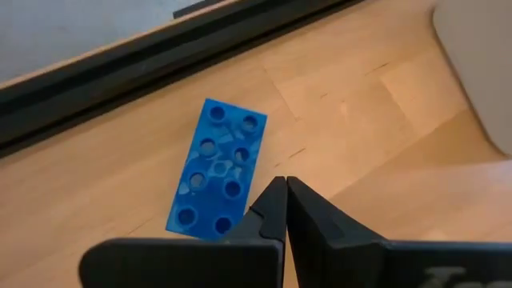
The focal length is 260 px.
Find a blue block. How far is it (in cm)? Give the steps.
Pixel: (212, 191)
Edge pixels: (185, 163), (250, 182)
Span in pixels = √((250 - 185)² + (182 - 163)²) = 68 px
Physical span ≈ 3.1 cm
Depth = focal length × physical span / span in pixels = 260 × 3.1 / 68 = 11.9 cm
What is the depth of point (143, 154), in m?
0.13
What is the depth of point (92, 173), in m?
0.12
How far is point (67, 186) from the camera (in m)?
0.12
